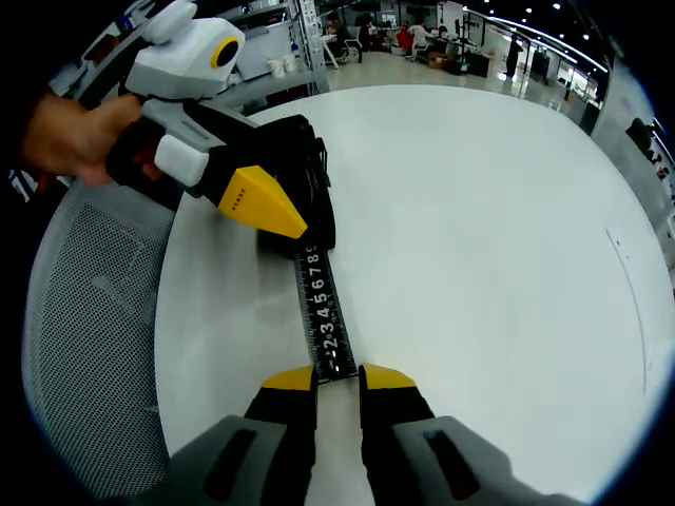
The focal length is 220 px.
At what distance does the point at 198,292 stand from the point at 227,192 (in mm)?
115

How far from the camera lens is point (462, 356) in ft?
0.398

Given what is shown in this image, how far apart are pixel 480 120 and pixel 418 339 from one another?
367mm

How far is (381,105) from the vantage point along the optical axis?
0.298m

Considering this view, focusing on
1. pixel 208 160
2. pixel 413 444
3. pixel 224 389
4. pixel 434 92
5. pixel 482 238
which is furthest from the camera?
pixel 434 92

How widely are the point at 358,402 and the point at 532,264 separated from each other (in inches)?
7.11

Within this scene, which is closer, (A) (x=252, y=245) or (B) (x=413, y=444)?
(B) (x=413, y=444)

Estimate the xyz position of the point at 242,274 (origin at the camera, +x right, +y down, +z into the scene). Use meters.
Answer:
(-0.082, 0.011, 0.172)

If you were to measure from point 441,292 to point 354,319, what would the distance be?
0.210 ft

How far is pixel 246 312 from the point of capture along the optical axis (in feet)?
0.511

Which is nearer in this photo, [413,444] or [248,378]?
[413,444]

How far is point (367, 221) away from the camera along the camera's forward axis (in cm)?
18.2

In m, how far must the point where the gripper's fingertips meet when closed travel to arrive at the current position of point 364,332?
0.024

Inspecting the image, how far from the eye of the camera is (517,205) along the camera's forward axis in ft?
0.572

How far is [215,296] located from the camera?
0.542ft

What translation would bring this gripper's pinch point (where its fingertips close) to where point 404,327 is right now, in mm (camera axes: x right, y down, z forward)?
(38, -18, 12)

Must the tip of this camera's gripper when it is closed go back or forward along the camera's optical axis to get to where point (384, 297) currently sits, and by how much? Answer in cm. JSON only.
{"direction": "forward", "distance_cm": 2.4}

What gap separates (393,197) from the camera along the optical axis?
192 millimetres

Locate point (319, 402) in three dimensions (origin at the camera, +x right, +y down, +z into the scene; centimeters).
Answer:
(-1.4, 8.9, 12.0)

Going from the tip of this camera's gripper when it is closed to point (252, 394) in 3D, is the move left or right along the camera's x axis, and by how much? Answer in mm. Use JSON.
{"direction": "left", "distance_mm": 64}

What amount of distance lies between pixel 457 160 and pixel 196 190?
25.2cm

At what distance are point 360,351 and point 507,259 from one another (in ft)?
0.463

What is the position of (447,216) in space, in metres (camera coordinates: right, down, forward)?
(0.093, -0.039, 0.175)

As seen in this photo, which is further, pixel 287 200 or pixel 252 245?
pixel 252 245

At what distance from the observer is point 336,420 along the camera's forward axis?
0.113 metres

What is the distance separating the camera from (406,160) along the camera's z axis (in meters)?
0.217

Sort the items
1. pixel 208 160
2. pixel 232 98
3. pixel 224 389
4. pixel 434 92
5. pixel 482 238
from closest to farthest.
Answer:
pixel 208 160, pixel 224 389, pixel 482 238, pixel 434 92, pixel 232 98
